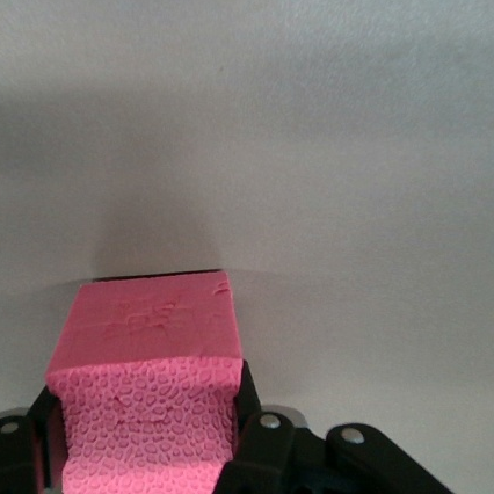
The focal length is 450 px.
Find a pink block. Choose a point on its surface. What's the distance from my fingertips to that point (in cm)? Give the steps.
Where the fingertips would meet: at (153, 380), depth ≈ 16.4 cm
Pink block: at (145, 372), depth ≈ 12.7 cm
Ahead = object depth − fingertip depth = 12.7 − 16.4 = -3.7 cm
Right of the fingertips ≈ 0.0 cm
Down from the fingertips ≈ -1.6 cm
Distance = √(ahead² + right² + down²) = √((-3.7)² + 0.0² + (-1.6)²) = 4.0 cm
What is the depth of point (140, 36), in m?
0.16
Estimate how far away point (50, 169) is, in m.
0.17
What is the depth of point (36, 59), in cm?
16.0
